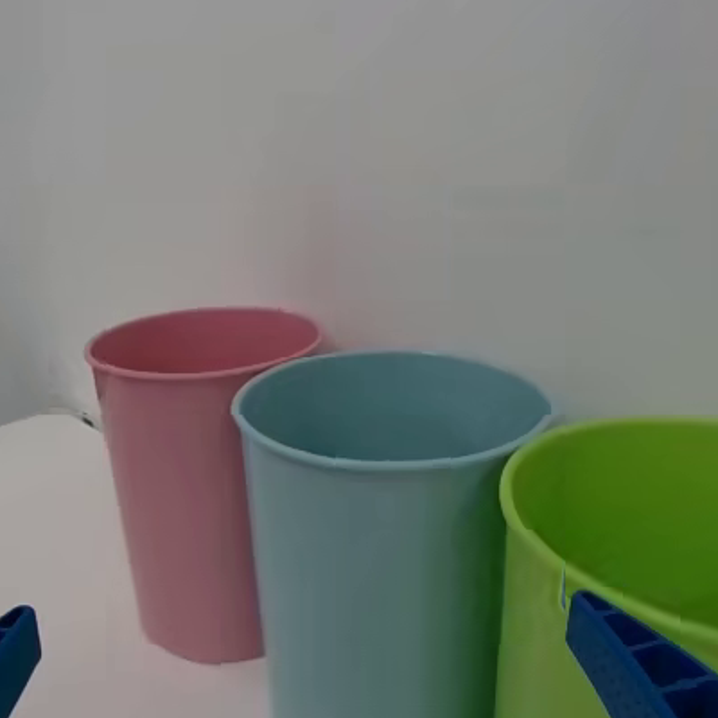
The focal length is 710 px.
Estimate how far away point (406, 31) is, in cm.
40.9
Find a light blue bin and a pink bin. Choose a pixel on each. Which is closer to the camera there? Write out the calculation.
Light blue bin: pixel (377, 519), depth: about 30.5 cm
Pink bin: pixel (173, 444), depth: about 43.0 cm
Comparison: 30.5 < 43.0
Answer: light blue bin
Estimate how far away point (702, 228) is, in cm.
32.5
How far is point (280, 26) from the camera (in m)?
0.48
